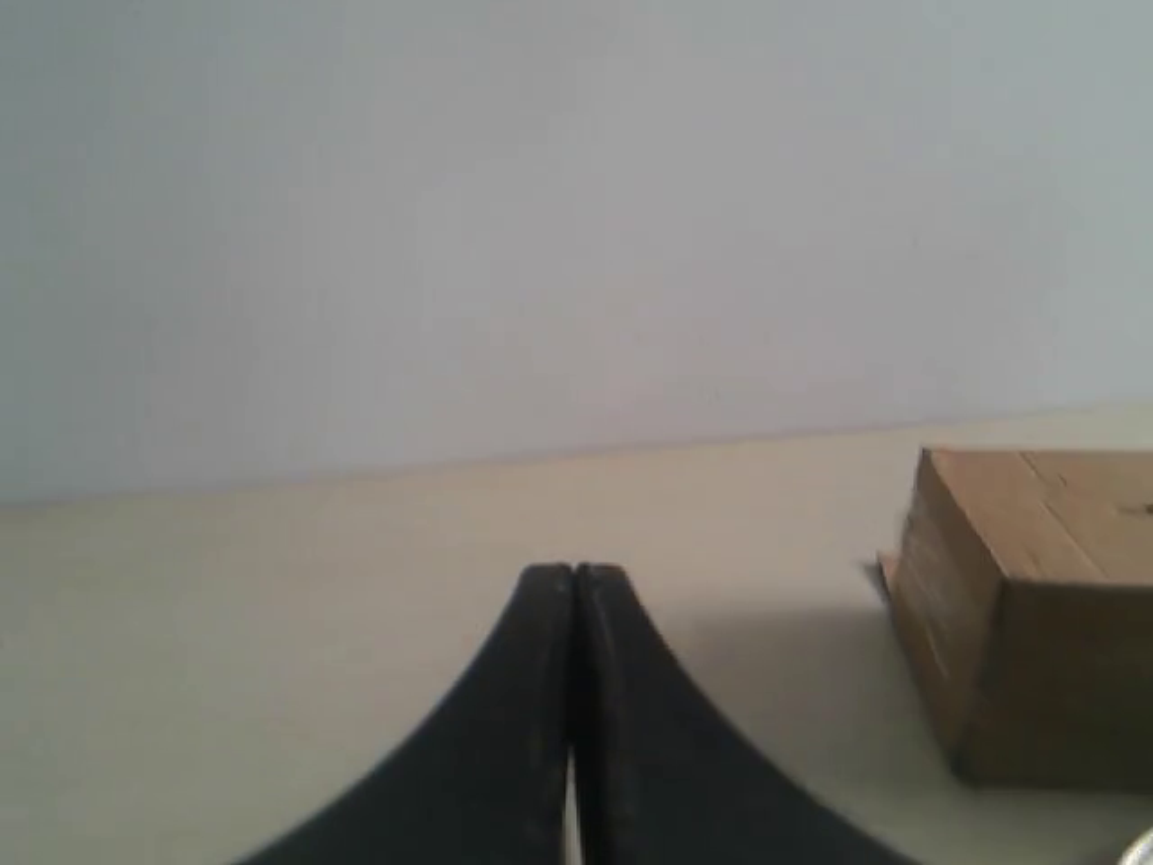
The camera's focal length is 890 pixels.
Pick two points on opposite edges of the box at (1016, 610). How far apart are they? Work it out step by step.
Actual size: about 16.2 cm
Opposite edges: (1016, 451), (1016, 786)
Size in the image = 786 - 451 = 335 px
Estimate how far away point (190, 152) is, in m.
0.613
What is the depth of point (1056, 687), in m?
0.359
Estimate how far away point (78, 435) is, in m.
0.679
